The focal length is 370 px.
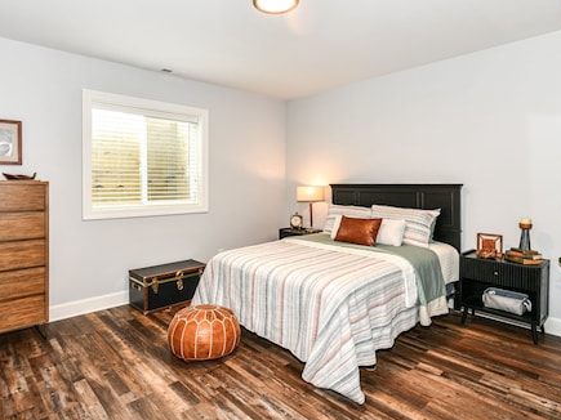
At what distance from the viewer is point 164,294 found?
12.4 feet

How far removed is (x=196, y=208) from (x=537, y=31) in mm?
3781

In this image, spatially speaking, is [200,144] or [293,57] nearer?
[293,57]

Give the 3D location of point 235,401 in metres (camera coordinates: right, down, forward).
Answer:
(-0.27, 1.13, 2.23)

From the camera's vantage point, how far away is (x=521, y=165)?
3.38 m

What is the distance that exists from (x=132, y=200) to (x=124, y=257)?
62 cm

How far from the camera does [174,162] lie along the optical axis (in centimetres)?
436

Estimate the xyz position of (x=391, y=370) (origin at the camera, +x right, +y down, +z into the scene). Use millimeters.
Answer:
(758, 1099, 2613)

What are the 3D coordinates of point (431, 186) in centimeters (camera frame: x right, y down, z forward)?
(158, -26, 390)

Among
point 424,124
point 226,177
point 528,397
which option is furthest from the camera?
point 226,177

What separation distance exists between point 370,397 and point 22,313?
2.65m

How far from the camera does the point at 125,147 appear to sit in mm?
3917

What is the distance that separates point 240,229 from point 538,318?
3.31 metres

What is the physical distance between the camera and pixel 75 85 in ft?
11.3

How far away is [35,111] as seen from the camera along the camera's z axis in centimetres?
323

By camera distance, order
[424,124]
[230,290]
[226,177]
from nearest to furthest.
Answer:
1. [230,290]
2. [424,124]
3. [226,177]

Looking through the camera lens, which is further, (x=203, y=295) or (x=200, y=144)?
(x=200, y=144)

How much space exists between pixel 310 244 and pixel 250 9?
2.20m

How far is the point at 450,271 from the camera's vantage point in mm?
3539

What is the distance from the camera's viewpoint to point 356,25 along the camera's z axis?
2871 millimetres

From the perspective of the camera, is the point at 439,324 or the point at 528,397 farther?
the point at 439,324

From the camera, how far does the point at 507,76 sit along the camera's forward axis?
11.2ft

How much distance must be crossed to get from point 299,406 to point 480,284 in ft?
7.47
